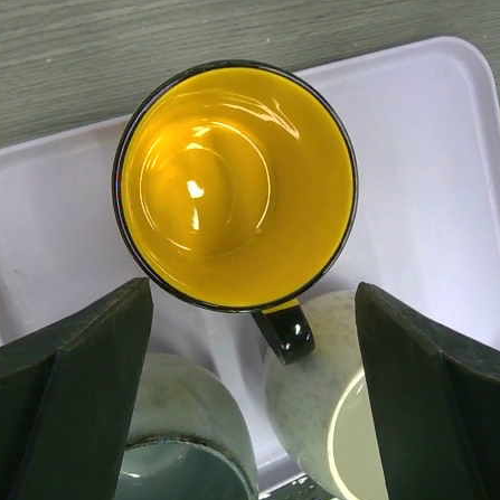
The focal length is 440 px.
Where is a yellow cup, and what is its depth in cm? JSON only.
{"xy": [234, 188], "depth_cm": 22.6}
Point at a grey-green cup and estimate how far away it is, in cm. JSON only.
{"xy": [195, 461], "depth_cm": 21.5}
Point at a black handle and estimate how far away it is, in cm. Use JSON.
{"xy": [284, 327], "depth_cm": 17.4}
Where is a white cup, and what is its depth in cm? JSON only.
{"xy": [317, 395], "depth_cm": 17.9}
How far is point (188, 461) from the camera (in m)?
0.219
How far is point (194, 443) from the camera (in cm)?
15.5
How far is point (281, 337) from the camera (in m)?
0.174
